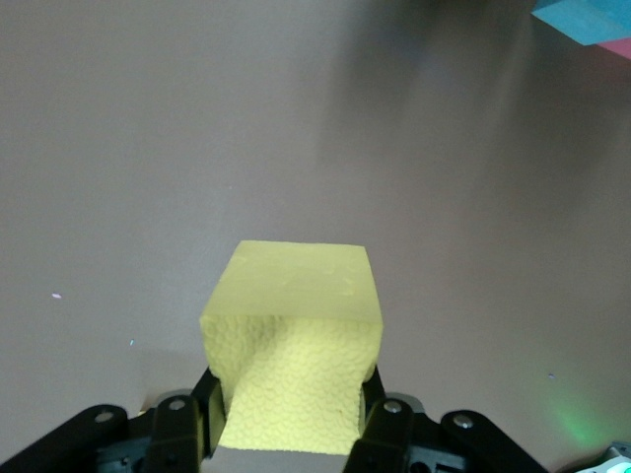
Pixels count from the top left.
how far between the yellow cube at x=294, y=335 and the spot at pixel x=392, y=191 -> 27.7 cm
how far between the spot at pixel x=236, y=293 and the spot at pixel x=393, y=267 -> 29.5 cm
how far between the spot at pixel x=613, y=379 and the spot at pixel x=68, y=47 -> 70.4 cm
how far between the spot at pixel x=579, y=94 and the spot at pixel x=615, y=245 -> 17.7 cm
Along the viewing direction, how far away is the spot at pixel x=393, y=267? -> 41.2 cm
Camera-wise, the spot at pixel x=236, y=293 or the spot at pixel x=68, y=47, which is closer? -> the spot at pixel x=236, y=293
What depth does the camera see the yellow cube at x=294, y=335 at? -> 12.9 cm
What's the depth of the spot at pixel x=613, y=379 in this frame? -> 48.9 cm
